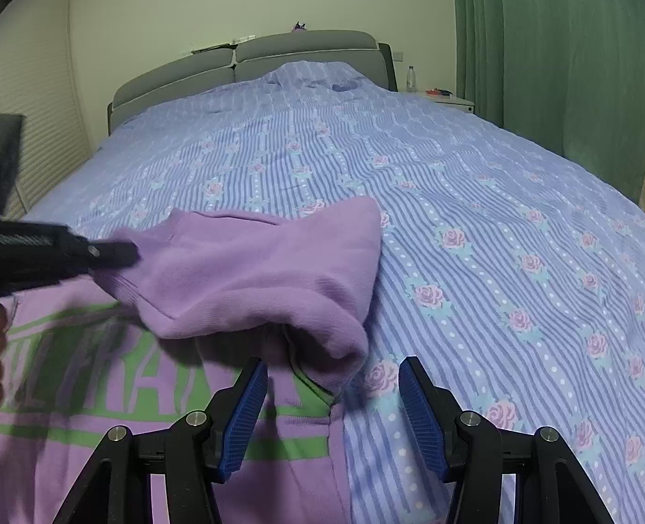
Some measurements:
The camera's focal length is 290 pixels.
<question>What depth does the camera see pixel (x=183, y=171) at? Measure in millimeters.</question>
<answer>I'd estimate 387 mm.</answer>
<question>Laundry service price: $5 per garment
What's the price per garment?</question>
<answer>$5 per garment</answer>
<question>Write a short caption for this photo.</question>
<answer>A robot gripper reaches toward a purple and green garment being folded on a floral bed.</answer>
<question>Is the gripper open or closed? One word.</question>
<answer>Open</answer>
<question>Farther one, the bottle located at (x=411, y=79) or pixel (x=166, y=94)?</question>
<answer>That's the bottle located at (x=411, y=79).</answer>
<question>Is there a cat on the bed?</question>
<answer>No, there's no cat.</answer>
